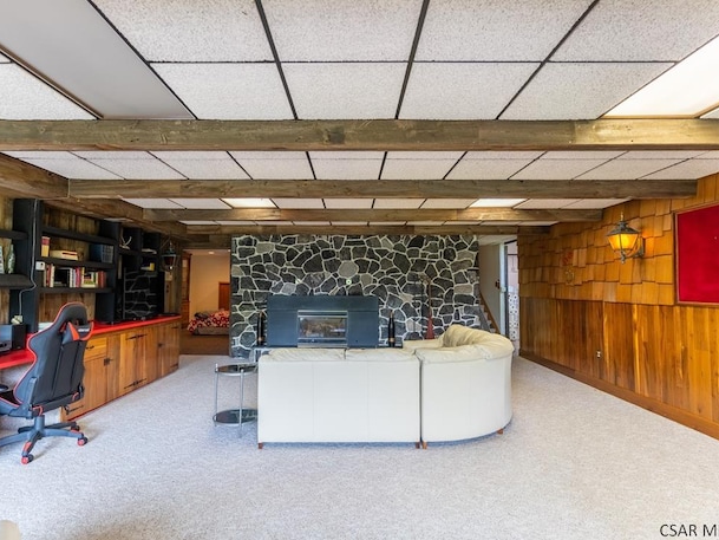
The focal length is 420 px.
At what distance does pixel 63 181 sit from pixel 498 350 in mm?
4536

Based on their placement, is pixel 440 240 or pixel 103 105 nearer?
pixel 103 105

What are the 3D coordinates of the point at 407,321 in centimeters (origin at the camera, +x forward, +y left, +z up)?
(788, -90, -97)

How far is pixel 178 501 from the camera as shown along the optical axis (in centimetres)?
261

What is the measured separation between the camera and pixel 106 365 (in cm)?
480

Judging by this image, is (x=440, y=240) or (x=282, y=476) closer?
(x=282, y=476)

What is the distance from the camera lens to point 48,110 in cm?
264

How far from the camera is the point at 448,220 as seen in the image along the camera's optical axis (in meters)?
6.02

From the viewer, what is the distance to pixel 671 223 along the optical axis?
4.47 meters

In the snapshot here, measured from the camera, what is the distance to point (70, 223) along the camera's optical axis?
212 inches

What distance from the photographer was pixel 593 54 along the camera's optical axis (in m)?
2.01

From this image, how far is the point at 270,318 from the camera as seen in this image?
7673mm

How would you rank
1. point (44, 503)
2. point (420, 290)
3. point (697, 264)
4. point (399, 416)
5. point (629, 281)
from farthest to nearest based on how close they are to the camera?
point (420, 290) > point (629, 281) > point (697, 264) > point (399, 416) > point (44, 503)

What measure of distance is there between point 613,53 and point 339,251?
6209 mm

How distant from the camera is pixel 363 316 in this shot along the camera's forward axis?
7.73m

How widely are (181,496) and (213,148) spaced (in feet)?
7.49

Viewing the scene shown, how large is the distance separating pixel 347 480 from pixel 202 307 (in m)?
11.0

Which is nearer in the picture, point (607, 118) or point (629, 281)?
point (607, 118)

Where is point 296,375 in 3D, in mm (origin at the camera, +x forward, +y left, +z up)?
(3419, 508, -853)

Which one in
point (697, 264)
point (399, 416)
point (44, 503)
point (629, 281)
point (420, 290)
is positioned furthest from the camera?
point (420, 290)

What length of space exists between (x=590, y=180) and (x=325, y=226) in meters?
4.15

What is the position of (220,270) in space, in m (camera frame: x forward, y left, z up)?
(12.85, 4.25, 0.00)

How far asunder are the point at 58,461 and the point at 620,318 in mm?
6040
